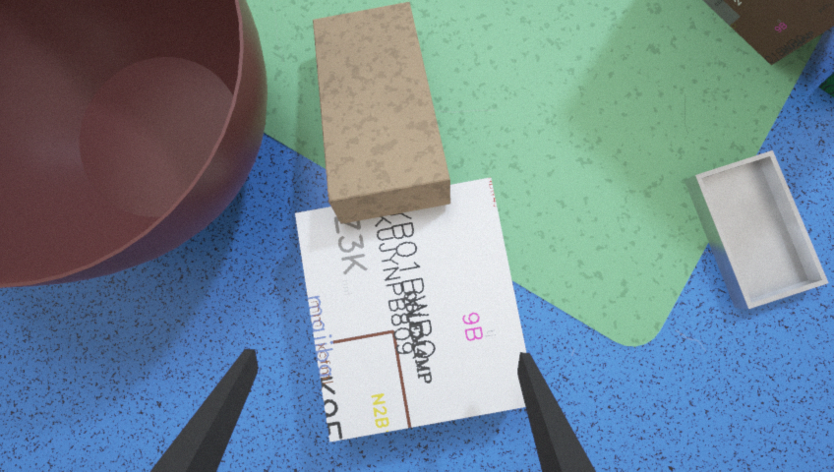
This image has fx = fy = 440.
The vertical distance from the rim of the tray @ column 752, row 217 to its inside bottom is 8 millimetres.
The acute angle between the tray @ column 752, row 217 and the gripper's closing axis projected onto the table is 72°.
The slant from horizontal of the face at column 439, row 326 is 0°.
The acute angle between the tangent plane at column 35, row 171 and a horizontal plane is 54°.
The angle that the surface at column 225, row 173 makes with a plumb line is 6°.
